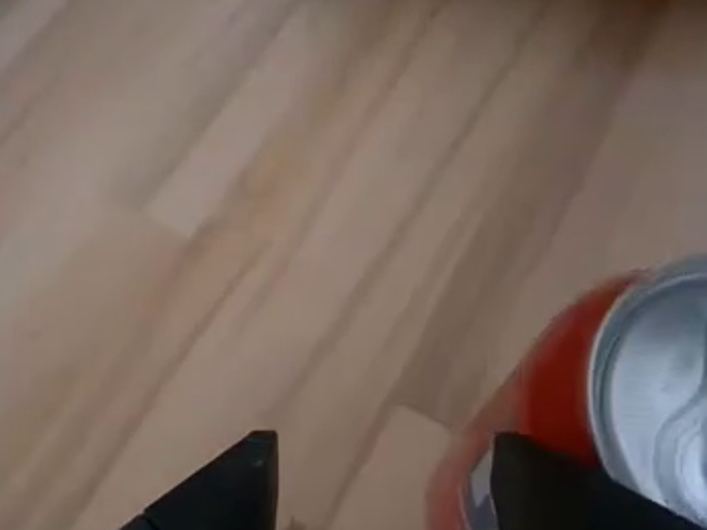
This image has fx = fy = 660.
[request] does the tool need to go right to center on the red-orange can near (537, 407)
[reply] yep
